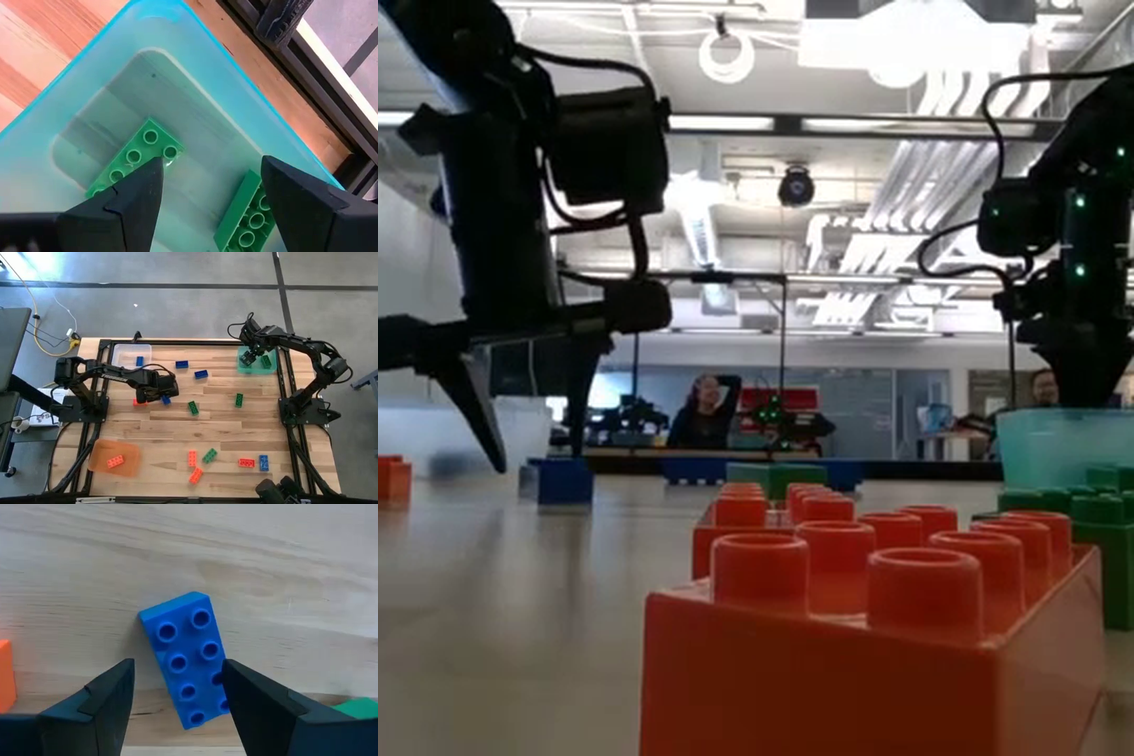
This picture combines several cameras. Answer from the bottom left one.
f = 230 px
how far is the hand from the blue block at 189,658 at the finger tips
(in millimetres)
About 7 millimeters.
